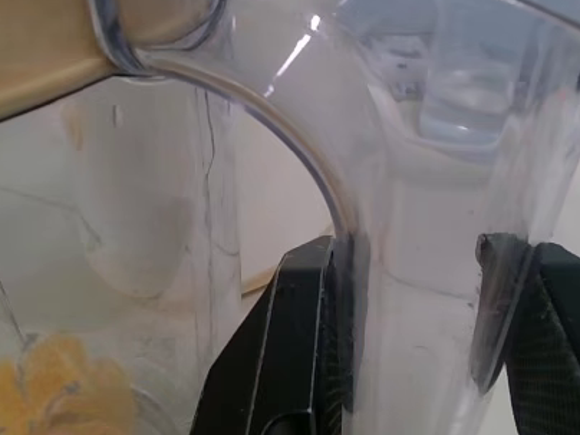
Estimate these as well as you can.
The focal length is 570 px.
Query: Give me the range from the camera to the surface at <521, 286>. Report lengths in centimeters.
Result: 7.5 cm from the camera.
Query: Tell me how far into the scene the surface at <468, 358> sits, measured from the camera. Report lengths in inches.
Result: 3.4 in or so.
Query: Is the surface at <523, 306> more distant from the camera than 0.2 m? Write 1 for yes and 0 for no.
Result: 0
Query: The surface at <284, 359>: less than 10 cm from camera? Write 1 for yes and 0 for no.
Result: 1
